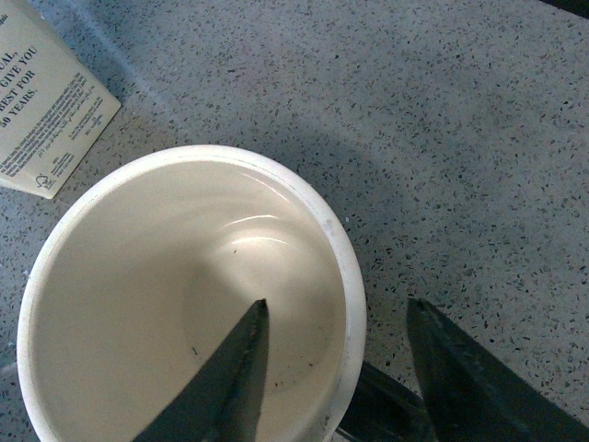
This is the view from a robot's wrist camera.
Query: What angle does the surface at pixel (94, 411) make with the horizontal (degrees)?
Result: 75
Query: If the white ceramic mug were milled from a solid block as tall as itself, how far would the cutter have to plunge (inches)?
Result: 3.1
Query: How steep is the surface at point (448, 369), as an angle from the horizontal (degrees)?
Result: 78
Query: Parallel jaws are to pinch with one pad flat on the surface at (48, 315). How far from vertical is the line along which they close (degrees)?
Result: 72
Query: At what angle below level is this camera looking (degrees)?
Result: 73
